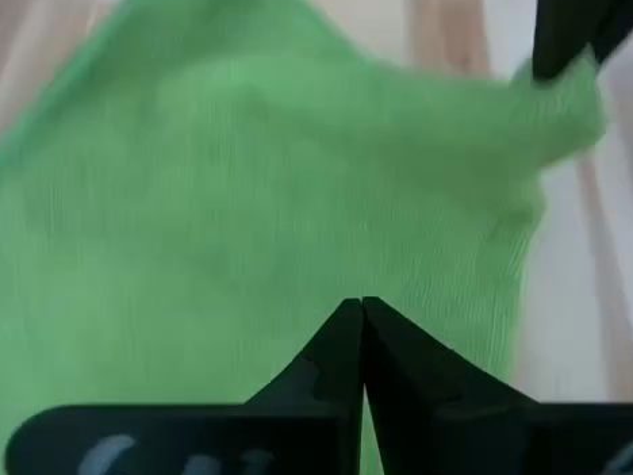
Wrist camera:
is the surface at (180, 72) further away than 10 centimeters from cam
yes

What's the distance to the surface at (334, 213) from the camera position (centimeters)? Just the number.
17.5

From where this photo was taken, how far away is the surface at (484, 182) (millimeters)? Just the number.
185

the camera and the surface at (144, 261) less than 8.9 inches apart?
yes

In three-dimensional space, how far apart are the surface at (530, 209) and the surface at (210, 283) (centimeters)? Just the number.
13.4

